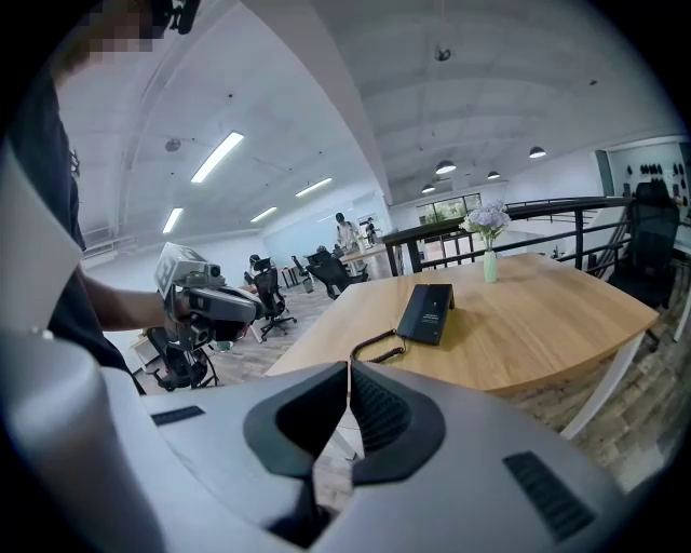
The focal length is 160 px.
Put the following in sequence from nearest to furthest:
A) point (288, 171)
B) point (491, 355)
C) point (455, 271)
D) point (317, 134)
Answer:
point (491, 355)
point (455, 271)
point (317, 134)
point (288, 171)

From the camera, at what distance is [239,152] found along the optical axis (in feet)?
8.085

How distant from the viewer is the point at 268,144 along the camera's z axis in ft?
8.537

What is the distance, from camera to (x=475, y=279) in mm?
615

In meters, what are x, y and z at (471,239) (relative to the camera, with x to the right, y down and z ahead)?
(4.332, -1.446, 4.880)

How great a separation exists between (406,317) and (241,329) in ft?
1.334

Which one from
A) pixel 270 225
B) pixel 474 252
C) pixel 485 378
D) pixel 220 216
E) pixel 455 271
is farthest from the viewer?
pixel 270 225

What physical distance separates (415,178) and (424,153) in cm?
130.8

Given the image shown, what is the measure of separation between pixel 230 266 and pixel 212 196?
218.6 cm

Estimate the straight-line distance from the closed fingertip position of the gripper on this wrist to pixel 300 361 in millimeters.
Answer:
440

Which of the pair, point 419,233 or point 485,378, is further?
point 419,233

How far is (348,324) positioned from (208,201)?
521.2cm

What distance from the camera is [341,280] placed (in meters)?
2.023

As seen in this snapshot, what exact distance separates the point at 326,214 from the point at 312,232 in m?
0.772

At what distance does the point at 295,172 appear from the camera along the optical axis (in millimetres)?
3879

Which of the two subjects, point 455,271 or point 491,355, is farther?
point 455,271

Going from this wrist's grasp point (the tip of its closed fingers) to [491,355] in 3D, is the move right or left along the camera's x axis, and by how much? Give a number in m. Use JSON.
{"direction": "right", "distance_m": 0.318}

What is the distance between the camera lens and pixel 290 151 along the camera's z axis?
308.0cm

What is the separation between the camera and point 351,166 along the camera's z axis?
418.1cm

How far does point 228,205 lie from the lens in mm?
4022

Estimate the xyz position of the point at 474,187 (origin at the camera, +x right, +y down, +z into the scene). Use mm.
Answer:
(4963, -3659, 4966)

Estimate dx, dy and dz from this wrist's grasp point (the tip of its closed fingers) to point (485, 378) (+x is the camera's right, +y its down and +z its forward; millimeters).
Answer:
(269, 136, 122)

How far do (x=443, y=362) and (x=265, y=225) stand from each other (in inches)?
259.84

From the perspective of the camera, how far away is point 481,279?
596 millimetres

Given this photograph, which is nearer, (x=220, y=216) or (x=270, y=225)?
(x=220, y=216)

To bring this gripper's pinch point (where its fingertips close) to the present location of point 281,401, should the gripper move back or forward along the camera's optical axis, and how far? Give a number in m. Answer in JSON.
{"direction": "back", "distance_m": 0.053}

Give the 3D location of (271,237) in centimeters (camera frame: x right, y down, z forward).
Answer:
(-282.3, -157.8, 554.8)
